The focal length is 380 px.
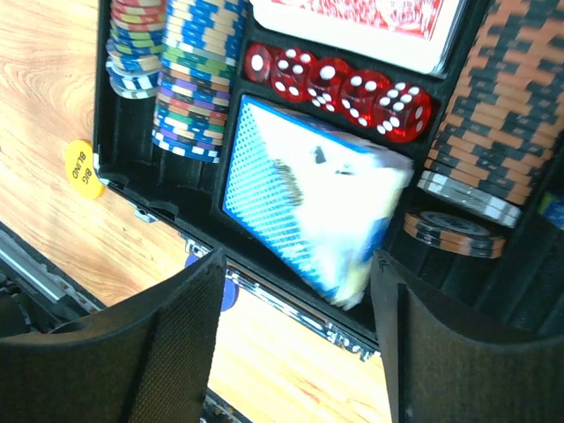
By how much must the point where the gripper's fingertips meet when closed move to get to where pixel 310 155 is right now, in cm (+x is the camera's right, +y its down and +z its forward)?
(0.6, -4.4, 2.1)

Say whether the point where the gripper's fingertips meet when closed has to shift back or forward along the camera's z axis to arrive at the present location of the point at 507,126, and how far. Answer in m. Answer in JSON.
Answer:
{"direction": "back", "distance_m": 0.035}

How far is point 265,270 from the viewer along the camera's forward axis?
19.0 centimetres

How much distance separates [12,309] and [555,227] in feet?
1.578

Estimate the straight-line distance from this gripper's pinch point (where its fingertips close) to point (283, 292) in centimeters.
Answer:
4.2

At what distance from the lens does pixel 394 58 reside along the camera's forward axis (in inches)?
5.74

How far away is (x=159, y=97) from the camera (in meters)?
0.197

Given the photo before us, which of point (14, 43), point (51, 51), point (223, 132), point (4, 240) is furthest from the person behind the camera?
point (4, 240)

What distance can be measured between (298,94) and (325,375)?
17.3 cm

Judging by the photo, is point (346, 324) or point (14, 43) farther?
point (14, 43)

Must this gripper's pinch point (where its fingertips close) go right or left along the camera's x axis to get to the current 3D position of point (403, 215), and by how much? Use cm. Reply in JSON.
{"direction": "right", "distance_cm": 4.6}

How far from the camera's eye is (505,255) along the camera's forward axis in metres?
0.155

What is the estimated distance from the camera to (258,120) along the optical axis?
0.613ft

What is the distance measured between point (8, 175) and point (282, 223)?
35.3cm

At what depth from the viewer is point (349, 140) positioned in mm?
160

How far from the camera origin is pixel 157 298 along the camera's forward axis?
97mm

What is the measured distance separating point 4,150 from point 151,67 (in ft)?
0.903

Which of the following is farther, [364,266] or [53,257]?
[53,257]

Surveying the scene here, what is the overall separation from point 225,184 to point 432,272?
11.9 cm

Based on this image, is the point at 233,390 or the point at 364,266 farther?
the point at 233,390

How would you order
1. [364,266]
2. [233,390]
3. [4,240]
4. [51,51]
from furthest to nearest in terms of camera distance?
[4,240]
[51,51]
[233,390]
[364,266]

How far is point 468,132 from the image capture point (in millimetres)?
122

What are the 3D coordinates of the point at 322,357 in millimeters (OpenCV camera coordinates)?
(26, 92, 238)

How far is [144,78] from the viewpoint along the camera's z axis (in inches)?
8.29

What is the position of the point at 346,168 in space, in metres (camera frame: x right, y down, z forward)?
(0.028, -0.018, 0.160)

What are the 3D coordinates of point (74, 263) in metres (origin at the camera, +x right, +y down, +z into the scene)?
(-0.196, 0.050, 0.376)

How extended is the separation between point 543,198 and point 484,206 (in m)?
0.024
